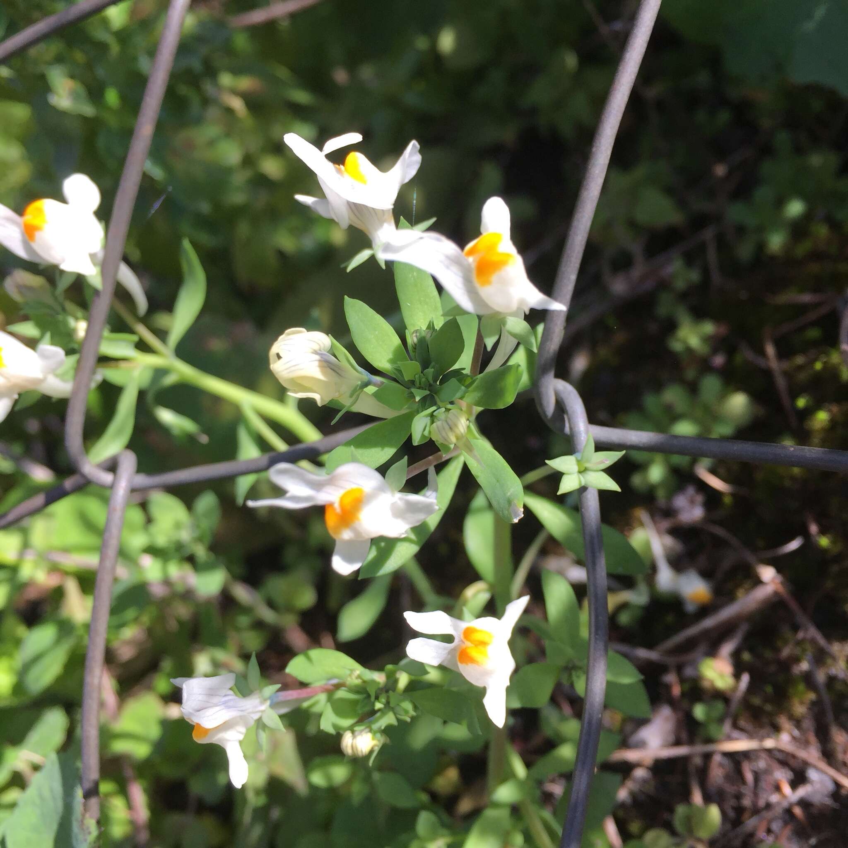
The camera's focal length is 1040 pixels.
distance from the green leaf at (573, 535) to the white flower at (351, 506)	46 mm
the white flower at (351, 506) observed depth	126 mm
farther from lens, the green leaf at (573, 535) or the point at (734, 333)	the point at (734, 333)
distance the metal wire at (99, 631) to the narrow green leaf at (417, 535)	45 mm
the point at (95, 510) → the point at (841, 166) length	177 mm
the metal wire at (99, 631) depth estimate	142 mm
